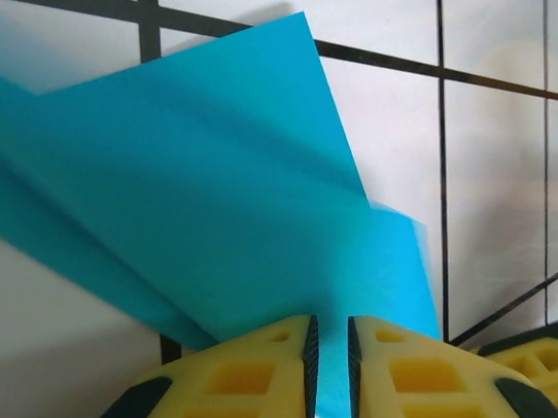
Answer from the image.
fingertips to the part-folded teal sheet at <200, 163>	4.9 cm.
